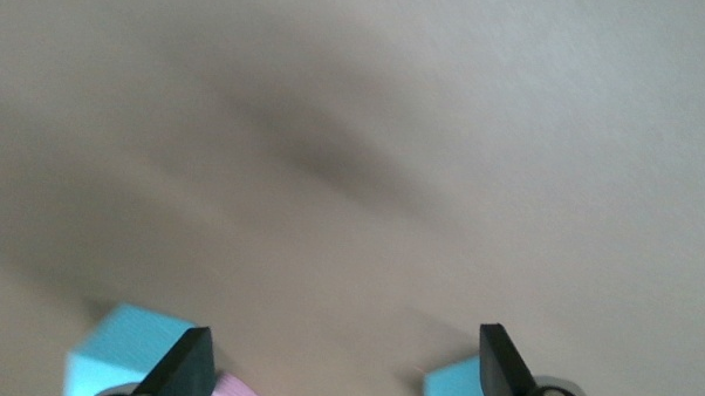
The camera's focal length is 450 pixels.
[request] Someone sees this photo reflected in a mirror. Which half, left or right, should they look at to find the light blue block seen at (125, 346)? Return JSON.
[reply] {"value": "right"}
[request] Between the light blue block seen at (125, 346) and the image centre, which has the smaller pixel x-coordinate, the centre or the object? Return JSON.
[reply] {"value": "the object"}
